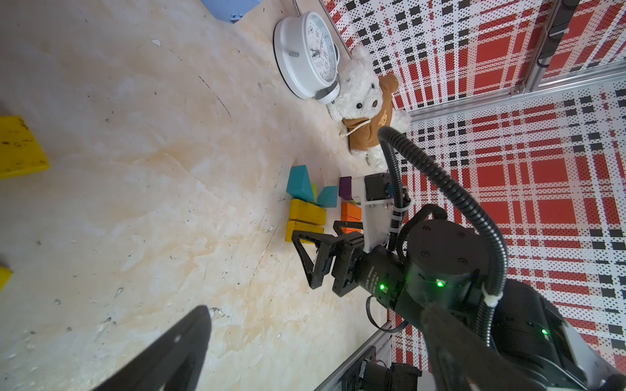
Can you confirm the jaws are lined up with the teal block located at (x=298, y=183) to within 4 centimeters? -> no
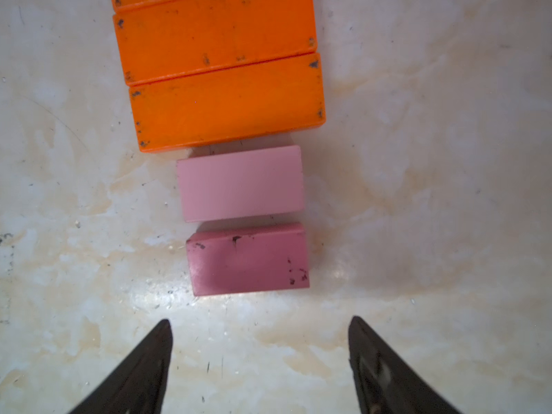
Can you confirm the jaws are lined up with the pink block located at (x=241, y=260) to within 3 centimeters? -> yes
